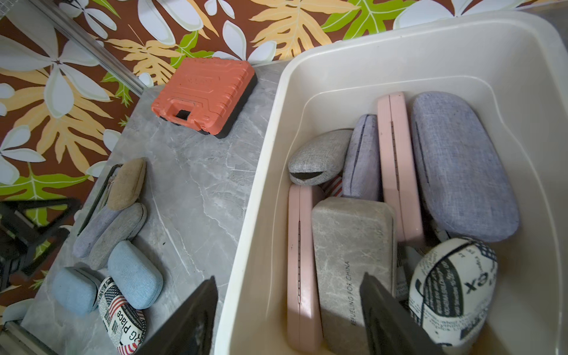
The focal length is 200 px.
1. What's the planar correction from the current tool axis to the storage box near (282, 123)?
Left by 0.2 centimetres and up by 3.9 centimetres.
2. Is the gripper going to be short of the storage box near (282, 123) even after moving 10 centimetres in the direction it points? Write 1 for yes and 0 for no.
1
